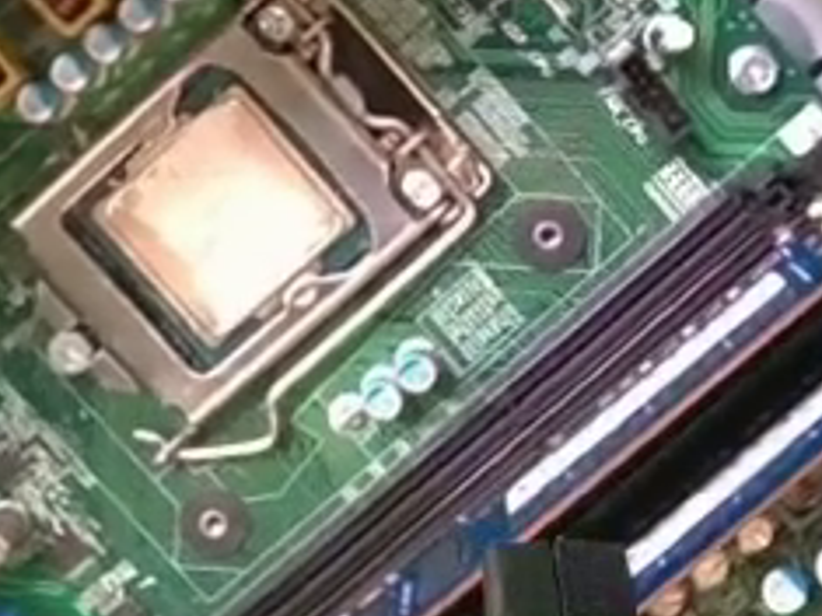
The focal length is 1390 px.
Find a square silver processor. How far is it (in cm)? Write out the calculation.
Location: (288, 183)
Endpoints: (105, 349), (403, 69)
Size in pixels = √((403 - 105)² + (349 - 69)²) = 409 px
Actual size ≈ 6.7 cm
Distance = focal length · actual size / size in pixels = 1390 · 6.7 / 409 = 22.8 cm
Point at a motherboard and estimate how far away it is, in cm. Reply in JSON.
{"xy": [85, 155], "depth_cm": 22.6}
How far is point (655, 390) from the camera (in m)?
0.213
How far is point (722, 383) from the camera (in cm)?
21.1
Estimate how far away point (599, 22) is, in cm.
22.8
